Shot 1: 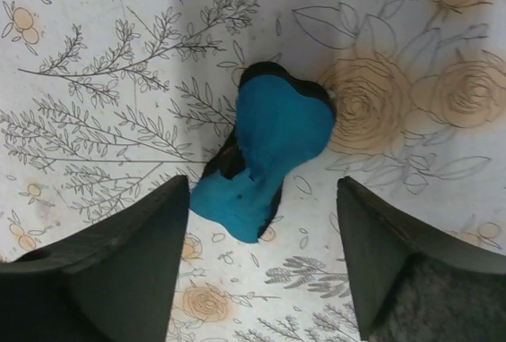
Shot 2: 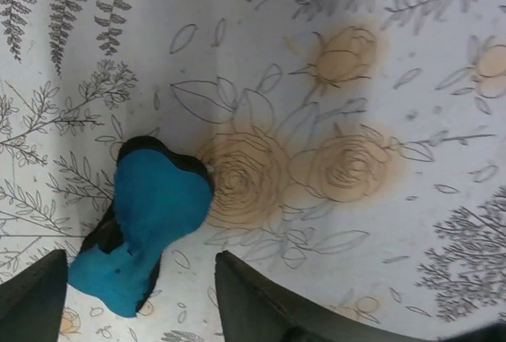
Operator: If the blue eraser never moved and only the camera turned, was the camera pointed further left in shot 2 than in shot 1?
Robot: No
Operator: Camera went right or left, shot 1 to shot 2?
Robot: Right
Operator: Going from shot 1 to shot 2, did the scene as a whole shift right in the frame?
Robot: No
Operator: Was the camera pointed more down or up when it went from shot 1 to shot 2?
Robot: Up
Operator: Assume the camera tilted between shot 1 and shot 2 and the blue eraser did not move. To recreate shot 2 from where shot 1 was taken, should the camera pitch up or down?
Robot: Up
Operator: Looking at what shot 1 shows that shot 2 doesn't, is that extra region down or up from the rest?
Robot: Down
